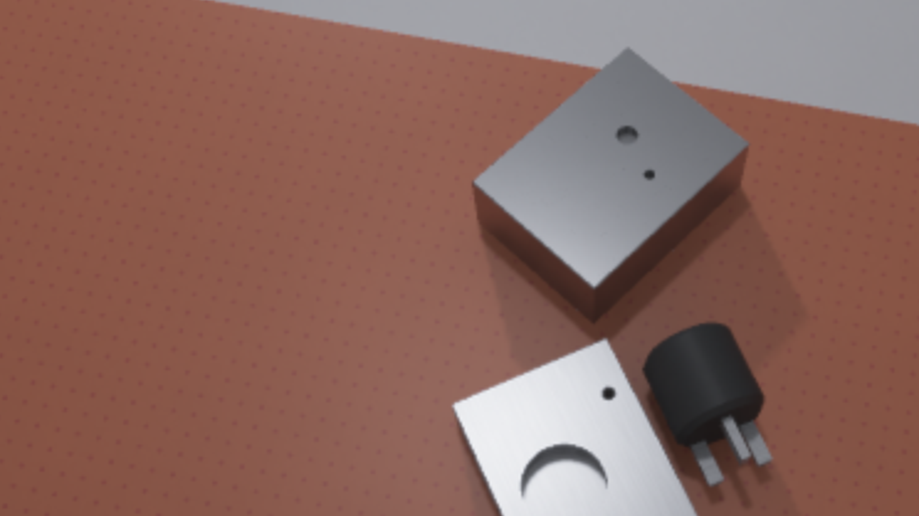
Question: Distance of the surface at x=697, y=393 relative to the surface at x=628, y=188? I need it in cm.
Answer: 9.8

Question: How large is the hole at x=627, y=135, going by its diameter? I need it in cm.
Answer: 1.0

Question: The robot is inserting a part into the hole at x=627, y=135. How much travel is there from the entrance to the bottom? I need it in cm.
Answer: 0.6

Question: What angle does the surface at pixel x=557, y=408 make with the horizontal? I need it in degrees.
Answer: 0

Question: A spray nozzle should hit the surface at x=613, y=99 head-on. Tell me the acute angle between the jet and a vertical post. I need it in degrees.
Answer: 0

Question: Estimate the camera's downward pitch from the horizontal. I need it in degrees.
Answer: 63

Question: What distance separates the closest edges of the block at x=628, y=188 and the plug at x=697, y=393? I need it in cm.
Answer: 3.3

